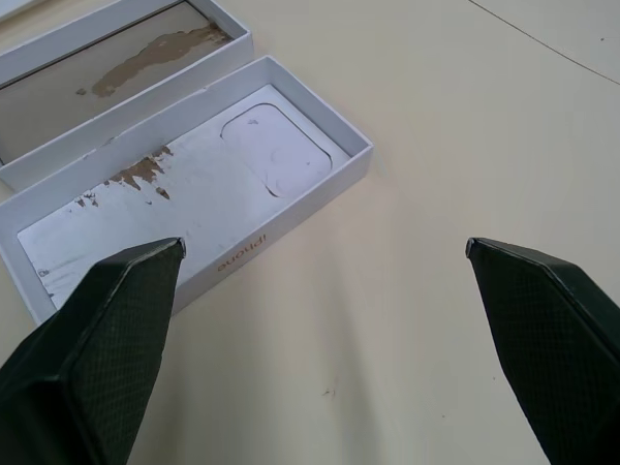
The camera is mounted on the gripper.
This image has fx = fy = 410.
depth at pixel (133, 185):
8.8 inches
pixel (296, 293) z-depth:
8.2 inches
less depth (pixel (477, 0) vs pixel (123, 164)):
pixel (123, 164)
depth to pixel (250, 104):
10.0 inches
